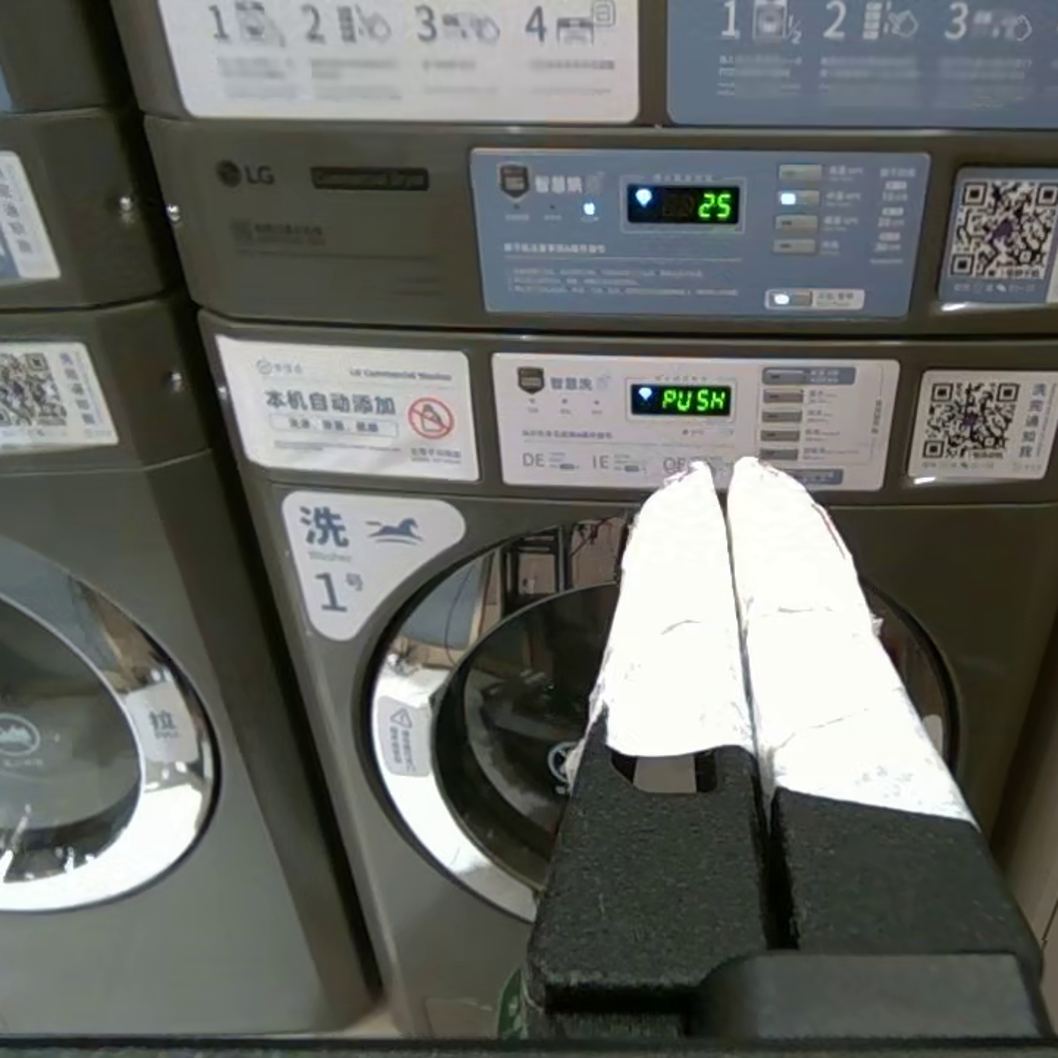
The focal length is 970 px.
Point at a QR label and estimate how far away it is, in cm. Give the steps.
Position in the image: (989, 409)
Endpoints: (916, 427), (1057, 429)
Apparent span = sqrt((1057 - 916)^2 + (429 - 427)^2) = 141 px
Actual span ≈ 10.4 cm
Depth = focal length * actual span / apparent span = 970 * 10.4 / 141 = 71.5 cm
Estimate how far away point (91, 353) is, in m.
0.717
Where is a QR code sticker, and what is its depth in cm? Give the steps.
Position in the image: (1010, 207)
Endpoints: (1005, 279), (1010, 177)
Apparent span = sqrt((1010 - 1005)^2 + (279 - 177)^2) = 102 px
Actual span ≈ 6.3 cm
Depth = focal length * actual span / apparent span = 970 * 6.3 / 102 = 59.9 cm
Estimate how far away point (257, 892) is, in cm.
108.3
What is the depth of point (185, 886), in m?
1.065
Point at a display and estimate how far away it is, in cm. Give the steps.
Position in the image: (682, 203)
Endpoints: (628, 205), (741, 205)
Apparent span = 741 - 628 = 113 px
Actual span ≈ 7.0 cm
Depth = focal length * actual span / apparent span = 970 * 7.0 / 113 = 60.1 cm
